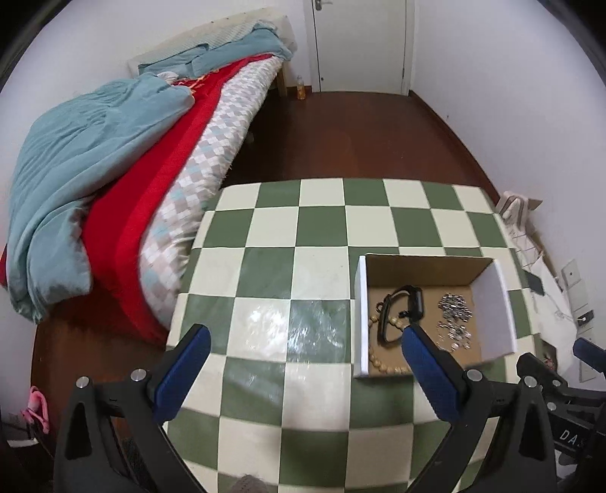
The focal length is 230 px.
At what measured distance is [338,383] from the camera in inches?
9.08

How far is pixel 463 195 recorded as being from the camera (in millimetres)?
363

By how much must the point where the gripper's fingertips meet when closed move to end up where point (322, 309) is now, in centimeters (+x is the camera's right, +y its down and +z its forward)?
(2.2, 2.9, 14.9)

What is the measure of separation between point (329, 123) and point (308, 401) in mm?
1582

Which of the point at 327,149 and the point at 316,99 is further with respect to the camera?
the point at 316,99

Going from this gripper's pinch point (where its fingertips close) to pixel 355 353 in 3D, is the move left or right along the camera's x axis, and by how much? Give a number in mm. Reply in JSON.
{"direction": "right", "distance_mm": 57}

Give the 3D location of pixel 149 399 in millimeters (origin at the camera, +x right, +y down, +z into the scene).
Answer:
(-53, 49, 56)

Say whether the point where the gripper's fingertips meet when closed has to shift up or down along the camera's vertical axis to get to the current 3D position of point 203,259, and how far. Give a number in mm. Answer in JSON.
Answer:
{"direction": "up", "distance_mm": 32}

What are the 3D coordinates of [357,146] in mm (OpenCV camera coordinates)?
(301, -635, 1202)

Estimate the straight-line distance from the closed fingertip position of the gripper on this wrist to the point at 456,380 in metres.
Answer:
0.088

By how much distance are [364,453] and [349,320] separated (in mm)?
165

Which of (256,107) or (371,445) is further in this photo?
(256,107)

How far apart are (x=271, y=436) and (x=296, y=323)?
14.2 cm

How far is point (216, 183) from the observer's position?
0.486m

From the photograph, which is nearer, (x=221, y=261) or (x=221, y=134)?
(x=221, y=261)

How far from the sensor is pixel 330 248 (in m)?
0.326

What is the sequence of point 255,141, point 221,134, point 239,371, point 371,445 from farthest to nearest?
point 255,141
point 221,134
point 239,371
point 371,445

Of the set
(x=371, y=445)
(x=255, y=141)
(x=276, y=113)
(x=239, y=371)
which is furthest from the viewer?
(x=276, y=113)

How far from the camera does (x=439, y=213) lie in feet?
1.128

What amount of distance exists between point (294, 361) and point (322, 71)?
222.5cm

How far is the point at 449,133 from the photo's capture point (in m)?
1.199

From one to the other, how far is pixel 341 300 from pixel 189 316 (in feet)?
0.675

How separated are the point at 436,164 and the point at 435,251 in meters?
1.089

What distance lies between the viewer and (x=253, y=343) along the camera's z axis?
0.864 ft

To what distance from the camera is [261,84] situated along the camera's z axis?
0.867m

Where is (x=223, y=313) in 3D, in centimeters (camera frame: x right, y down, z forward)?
(-10.7, 7.3, 28.6)

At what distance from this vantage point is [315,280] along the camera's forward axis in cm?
30.2
